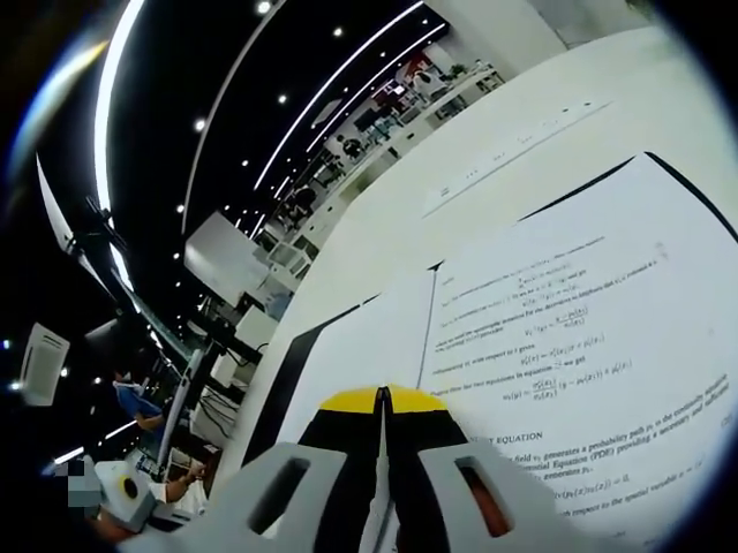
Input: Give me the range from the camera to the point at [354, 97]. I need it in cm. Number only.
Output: 467.2
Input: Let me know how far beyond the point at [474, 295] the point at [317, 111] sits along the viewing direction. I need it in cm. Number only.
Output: 460.7
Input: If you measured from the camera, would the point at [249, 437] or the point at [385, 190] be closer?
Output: point at [249, 437]
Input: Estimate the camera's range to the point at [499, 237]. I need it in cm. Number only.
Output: 15.2
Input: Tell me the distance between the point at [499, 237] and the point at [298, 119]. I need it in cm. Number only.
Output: 556.9
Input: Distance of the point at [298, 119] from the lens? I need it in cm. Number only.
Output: 415.3
